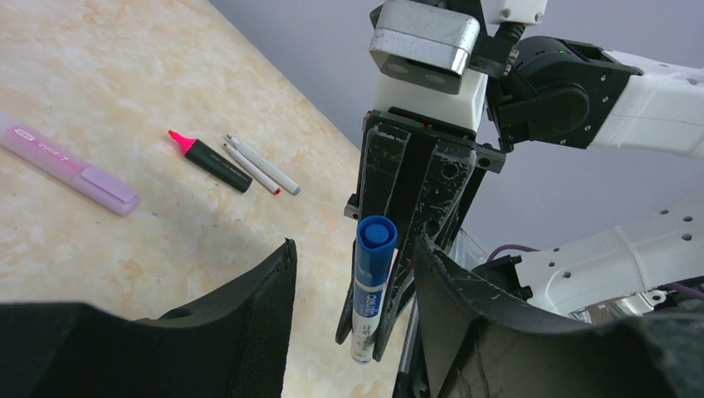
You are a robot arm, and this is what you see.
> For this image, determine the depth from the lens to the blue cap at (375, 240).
0.137 metres.
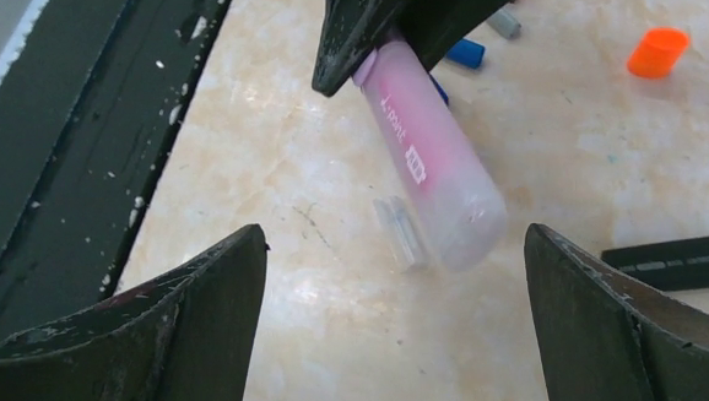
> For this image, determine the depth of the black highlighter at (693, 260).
0.257 metres.
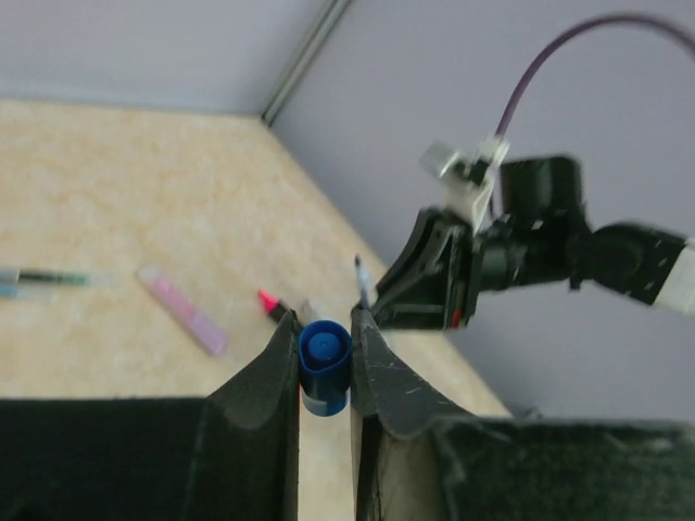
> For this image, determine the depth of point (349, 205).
0.889 metres.
